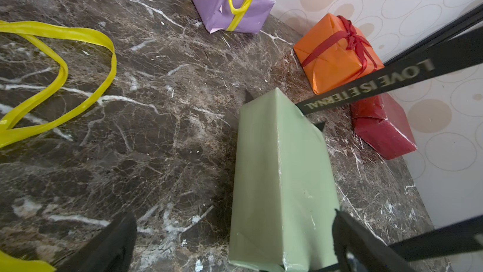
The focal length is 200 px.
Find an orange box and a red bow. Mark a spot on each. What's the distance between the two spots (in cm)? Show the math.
Orange box: at (336, 66), depth ≈ 42.8 cm
Red bow: at (357, 42), depth ≈ 41.6 cm
Offset in the image plane ≈ 6.0 cm
Depth offset = 42.8 − 41.6 = 1.2 cm
Distance = √(offset in the image plane² + depth offset²) = √(6.0² + 1.2²) = 6.1 cm
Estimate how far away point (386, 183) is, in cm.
47.7
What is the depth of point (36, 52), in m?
0.197
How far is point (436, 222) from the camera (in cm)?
55.9
